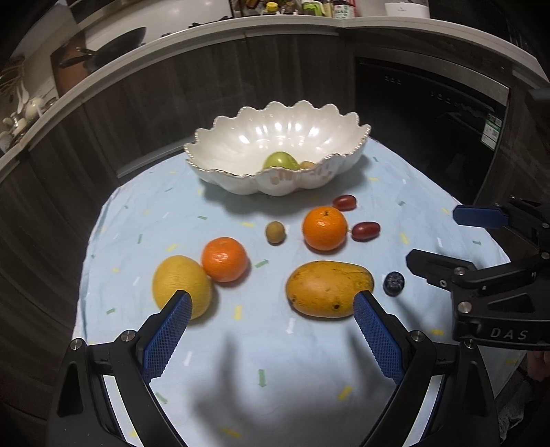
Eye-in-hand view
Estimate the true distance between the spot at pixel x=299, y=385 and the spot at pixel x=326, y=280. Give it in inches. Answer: ~3.4 inches.
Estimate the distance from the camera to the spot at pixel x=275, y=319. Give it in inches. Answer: ~6.7 inches.
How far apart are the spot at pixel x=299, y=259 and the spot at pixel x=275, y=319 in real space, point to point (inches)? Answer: ~2.6 inches.
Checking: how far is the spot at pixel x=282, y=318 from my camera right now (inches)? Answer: ~6.7 inches.
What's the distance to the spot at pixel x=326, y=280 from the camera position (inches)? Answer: ~6.0 inches.
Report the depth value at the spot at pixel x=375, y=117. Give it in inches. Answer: ~25.0 inches.
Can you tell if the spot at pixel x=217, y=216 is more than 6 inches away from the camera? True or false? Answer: True.
